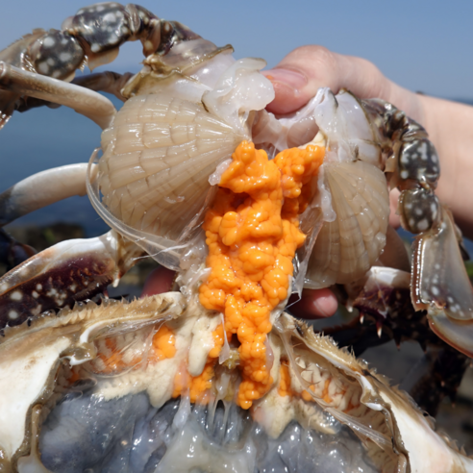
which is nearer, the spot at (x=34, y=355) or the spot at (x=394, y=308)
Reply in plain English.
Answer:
Of the spot at (x=34, y=355) and the spot at (x=394, y=308), the one in front from the camera's view is the spot at (x=34, y=355).
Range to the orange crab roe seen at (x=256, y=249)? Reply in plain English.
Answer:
The orange crab roe seen at (x=256, y=249) lies at roughly 21.9 centimetres from the camera.
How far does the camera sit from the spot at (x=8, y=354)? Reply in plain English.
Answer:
From where the picture was taken, the spot at (x=8, y=354) is about 20.8 centimetres away.
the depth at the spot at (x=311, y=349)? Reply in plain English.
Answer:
Measured from the camera, the spot at (x=311, y=349) is 23.0 centimetres away.
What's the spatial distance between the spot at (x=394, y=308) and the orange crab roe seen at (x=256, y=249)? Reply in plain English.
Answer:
The orange crab roe seen at (x=256, y=249) lies at a distance from the spot at (x=394, y=308) of about 10.5 centimetres.
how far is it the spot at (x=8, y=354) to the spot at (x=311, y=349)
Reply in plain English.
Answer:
The estimated distance from the spot at (x=311, y=349) to the spot at (x=8, y=354) is 10.1 centimetres.
